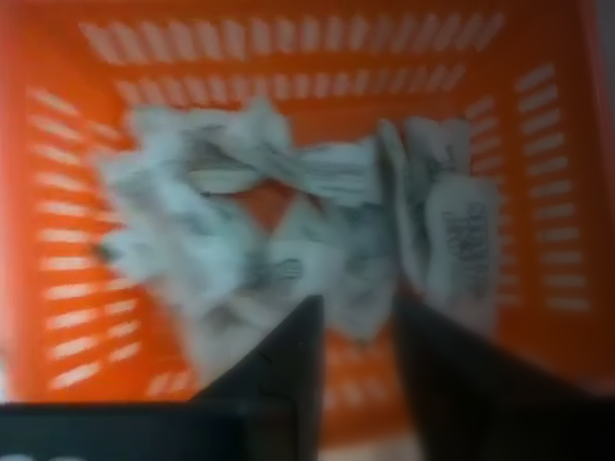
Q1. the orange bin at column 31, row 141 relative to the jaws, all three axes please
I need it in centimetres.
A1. Left: 7.7 cm, then up: 4.3 cm, then forward: 0.1 cm

